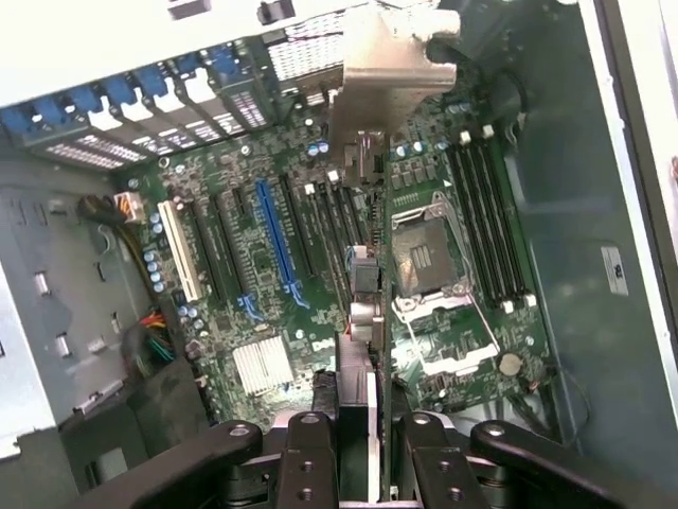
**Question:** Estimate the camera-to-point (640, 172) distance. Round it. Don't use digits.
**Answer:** Twenty-one centimetres

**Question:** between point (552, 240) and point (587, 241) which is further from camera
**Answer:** Point (552, 240)

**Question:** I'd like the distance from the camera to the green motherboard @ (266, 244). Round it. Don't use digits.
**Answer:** Thirty-six centimetres

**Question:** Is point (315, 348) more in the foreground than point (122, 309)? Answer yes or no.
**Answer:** No

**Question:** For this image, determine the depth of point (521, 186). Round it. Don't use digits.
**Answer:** Thirty-five centimetres

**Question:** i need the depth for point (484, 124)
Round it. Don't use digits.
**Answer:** Thirty-six centimetres

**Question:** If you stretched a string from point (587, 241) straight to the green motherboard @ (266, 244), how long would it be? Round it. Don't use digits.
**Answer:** Twenty-four centimetres

